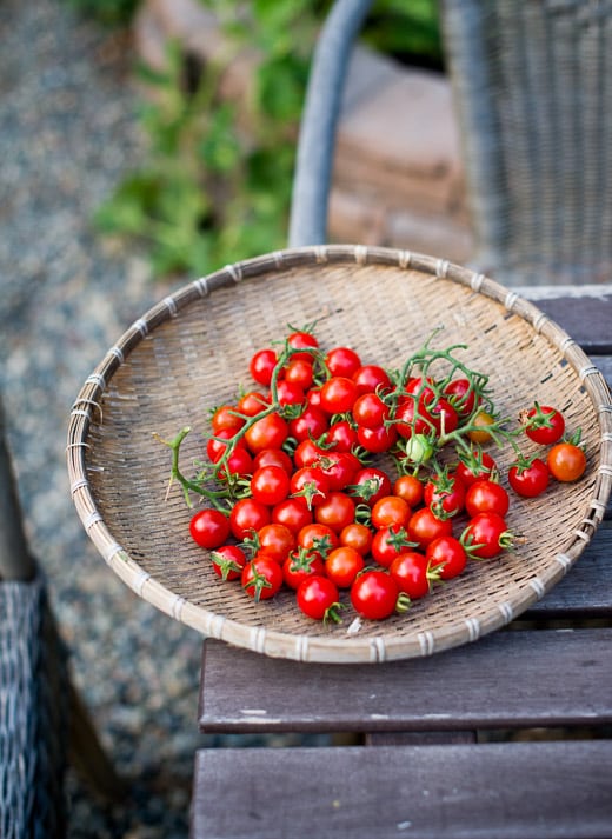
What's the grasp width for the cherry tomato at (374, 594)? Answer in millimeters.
I'd put it at 24mm.
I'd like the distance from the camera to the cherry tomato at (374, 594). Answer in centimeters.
Somewhere near 64.0cm.
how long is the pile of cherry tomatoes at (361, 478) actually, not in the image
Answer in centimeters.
Somewhere around 21.4cm.
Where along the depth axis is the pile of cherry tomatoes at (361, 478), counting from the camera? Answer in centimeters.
The camera is 71.8cm from the pile of cherry tomatoes at (361, 478).
